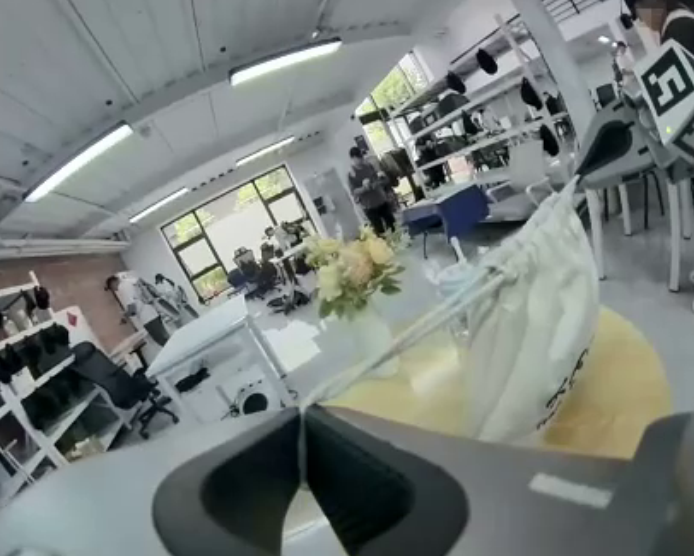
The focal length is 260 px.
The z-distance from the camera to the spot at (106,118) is 5.3 ft.
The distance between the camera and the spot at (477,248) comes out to 9.4 ft.
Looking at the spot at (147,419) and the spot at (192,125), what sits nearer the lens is the spot at (147,419).
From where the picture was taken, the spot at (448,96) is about 8.9 ft away.
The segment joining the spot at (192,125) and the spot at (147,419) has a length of 12.1 ft.
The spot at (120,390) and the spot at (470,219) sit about 13.0 ft from each other.
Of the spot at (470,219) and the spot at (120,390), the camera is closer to the spot at (120,390).
